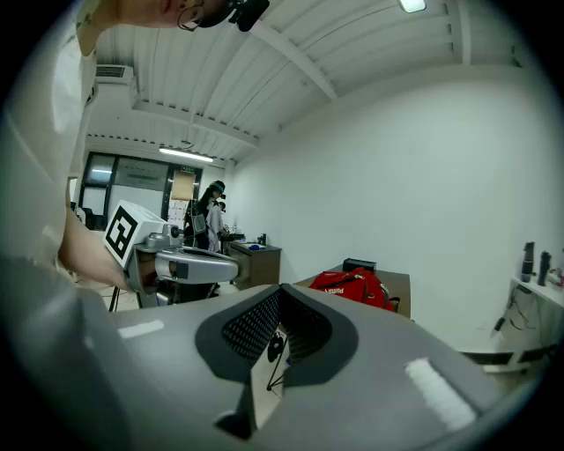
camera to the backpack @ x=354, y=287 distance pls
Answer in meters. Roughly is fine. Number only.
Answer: 0.5
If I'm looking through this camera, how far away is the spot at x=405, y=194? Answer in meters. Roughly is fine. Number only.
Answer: 0.8
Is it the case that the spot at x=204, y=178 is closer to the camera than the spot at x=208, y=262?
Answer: No.
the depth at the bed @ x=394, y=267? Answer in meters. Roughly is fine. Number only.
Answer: Bed not visible.
